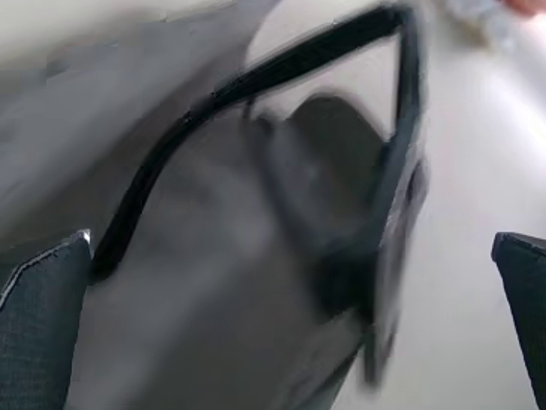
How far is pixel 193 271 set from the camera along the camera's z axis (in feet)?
0.543

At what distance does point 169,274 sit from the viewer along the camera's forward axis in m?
0.160

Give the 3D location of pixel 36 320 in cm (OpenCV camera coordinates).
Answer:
(-3.1, 1.5, 7.6)

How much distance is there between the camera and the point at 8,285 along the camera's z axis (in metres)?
0.070

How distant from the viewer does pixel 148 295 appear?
0.152m

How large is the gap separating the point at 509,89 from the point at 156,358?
1.142 ft

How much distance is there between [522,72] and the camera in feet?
1.467

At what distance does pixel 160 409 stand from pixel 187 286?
0.114ft

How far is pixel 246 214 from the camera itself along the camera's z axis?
18.9 centimetres

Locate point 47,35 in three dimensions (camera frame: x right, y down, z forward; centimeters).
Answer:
(-6.9, -5.1, 17.4)

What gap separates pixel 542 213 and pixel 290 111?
0.191m

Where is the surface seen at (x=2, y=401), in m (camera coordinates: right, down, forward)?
(-0.031, 0.023, 0.066)

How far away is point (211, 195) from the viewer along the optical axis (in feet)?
0.601

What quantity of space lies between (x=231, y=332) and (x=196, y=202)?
41 millimetres

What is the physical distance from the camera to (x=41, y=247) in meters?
0.084

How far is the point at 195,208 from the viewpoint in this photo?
17.7 cm
